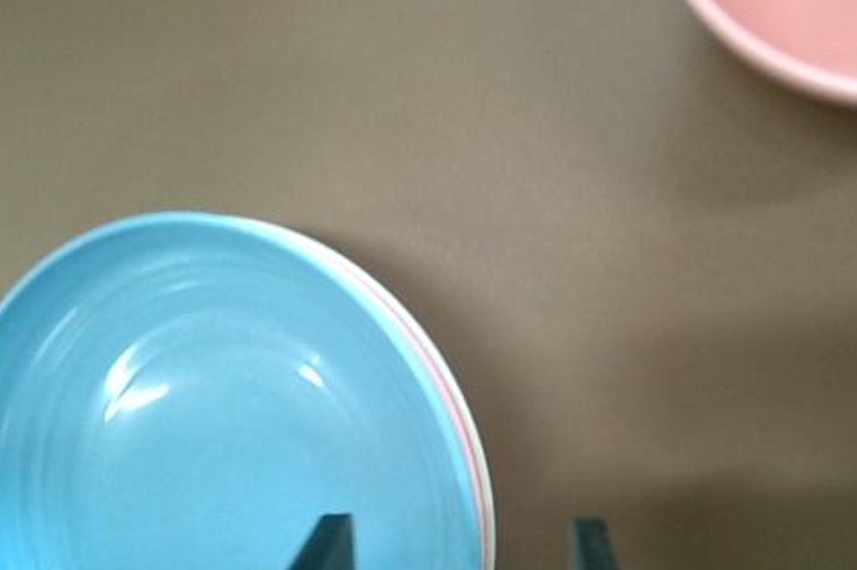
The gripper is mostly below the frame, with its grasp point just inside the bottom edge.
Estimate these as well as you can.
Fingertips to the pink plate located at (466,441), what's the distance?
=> Distance is 44mm.
